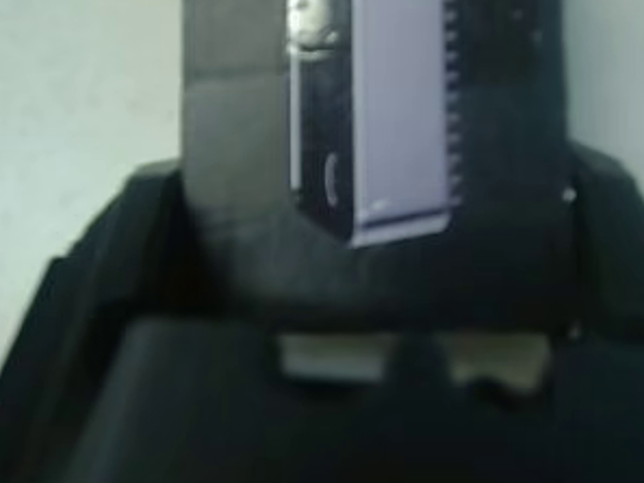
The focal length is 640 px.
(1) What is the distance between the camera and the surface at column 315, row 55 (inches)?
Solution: 3.8 inches
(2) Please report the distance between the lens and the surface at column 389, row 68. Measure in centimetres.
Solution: 9.3 centimetres
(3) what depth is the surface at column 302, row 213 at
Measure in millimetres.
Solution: 93 millimetres
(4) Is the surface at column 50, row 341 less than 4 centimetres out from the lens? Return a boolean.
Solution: false
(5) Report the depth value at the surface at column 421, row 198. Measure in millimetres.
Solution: 90 millimetres
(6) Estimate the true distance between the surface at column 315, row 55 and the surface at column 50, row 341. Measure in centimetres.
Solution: 5.3 centimetres
